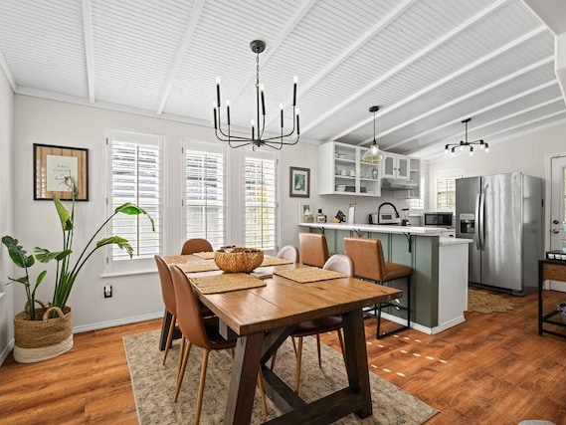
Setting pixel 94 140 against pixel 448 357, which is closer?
pixel 448 357

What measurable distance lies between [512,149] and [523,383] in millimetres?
4541

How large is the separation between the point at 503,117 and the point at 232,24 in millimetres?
4248

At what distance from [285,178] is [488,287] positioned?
379 cm

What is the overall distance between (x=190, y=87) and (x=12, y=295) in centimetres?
256

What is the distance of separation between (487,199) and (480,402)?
3850mm

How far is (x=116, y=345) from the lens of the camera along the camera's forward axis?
283 cm

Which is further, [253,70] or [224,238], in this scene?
[224,238]

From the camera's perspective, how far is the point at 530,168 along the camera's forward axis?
5.12 metres

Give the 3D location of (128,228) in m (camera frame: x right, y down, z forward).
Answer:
(-1.69, 0.17, 3.38)

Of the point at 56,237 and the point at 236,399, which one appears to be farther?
the point at 56,237

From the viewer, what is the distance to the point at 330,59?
2733 millimetres

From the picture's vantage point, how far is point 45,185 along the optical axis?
9.75ft

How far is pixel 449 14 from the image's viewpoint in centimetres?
226

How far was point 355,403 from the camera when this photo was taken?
176 centimetres

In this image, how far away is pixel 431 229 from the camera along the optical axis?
3093 millimetres

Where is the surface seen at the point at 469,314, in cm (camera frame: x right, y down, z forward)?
(226, 123, 369)

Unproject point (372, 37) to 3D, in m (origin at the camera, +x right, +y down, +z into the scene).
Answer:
(0.72, -1.41, 2.46)

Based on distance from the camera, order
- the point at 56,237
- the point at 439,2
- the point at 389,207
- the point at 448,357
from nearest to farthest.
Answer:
the point at 439,2 < the point at 448,357 < the point at 56,237 < the point at 389,207

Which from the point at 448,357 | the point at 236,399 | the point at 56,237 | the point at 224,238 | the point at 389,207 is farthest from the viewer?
the point at 389,207

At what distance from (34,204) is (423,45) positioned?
382cm

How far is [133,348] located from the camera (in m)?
2.75

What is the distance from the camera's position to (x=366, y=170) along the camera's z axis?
529 cm
